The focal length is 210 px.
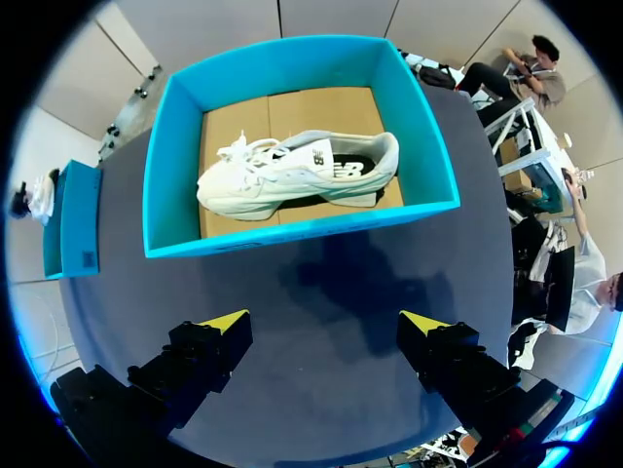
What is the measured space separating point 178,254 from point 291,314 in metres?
0.20

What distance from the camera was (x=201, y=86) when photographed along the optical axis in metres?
0.24

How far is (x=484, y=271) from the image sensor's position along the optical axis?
1.119ft

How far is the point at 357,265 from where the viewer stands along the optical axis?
0.33m

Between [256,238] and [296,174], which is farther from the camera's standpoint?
[296,174]

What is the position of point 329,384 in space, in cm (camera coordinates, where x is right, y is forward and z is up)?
(0.8, 31.4, -27.0)

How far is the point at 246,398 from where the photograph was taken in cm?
30.3

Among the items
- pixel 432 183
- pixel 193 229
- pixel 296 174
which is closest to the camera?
pixel 296 174

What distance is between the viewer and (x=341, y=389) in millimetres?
315

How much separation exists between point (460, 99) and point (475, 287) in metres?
0.48

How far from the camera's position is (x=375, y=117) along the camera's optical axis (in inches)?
13.17

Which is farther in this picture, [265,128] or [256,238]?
[265,128]

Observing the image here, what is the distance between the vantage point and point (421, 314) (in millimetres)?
329

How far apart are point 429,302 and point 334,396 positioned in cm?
25.7

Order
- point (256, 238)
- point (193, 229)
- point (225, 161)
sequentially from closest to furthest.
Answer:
point (256, 238) → point (225, 161) → point (193, 229)

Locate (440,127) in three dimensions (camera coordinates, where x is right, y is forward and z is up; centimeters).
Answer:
(25.5, 35.1, 24.9)

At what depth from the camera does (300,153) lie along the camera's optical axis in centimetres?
22.9

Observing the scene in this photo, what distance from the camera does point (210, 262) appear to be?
12.31 inches

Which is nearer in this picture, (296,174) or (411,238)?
(296,174)

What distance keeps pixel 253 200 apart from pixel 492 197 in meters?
0.49

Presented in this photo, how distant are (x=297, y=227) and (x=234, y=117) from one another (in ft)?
1.00

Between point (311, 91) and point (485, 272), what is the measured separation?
1.719 ft

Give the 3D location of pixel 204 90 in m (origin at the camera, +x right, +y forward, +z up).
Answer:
(-0.218, 0.249, 0.272)
